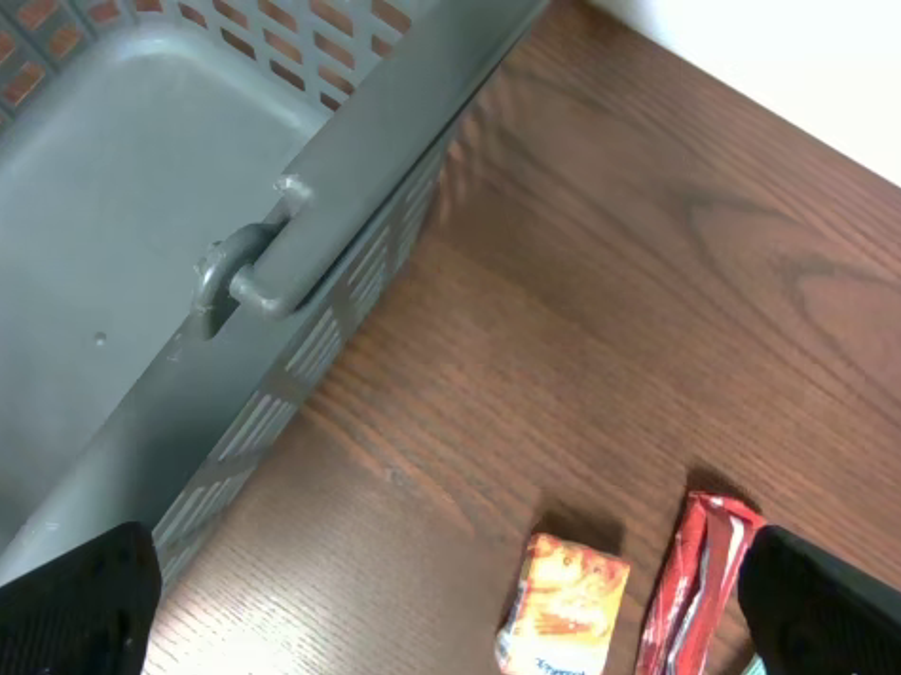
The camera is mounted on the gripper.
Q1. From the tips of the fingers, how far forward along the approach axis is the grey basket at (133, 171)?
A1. That'd be 276 millimeters.

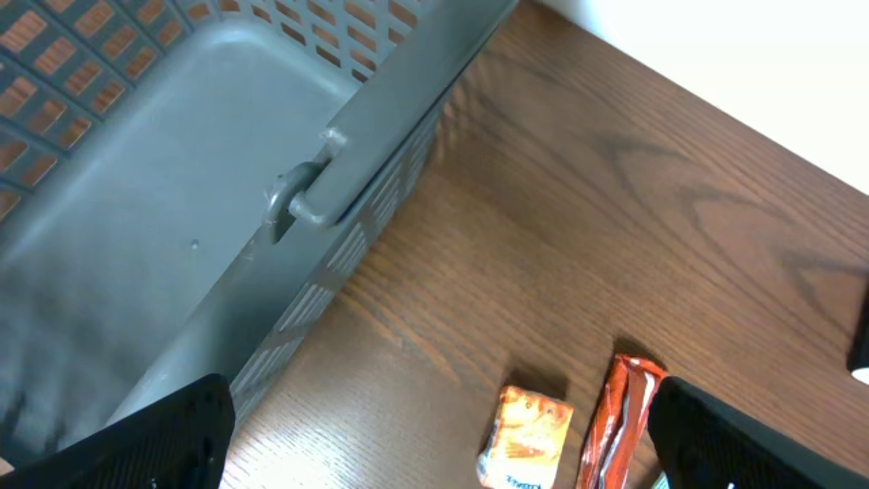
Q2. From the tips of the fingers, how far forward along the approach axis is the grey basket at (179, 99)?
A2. That'd be 286 millimeters.

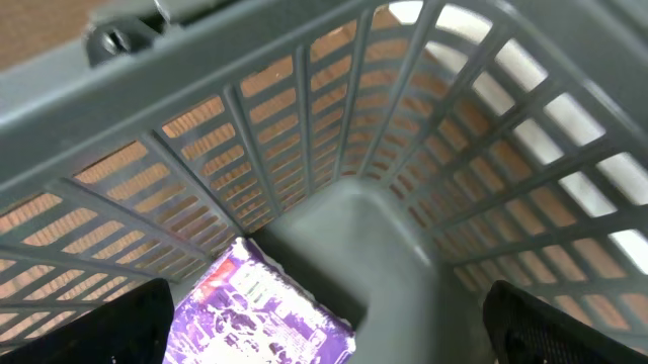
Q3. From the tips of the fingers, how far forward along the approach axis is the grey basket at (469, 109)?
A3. That'd be 124 millimeters.

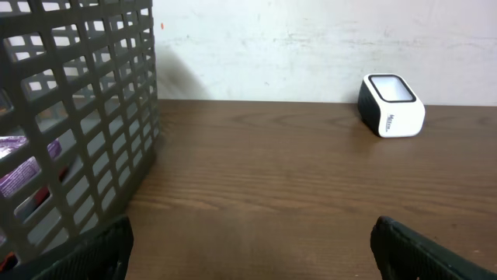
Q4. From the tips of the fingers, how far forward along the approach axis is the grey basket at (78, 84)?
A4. That'd be 139 millimeters.

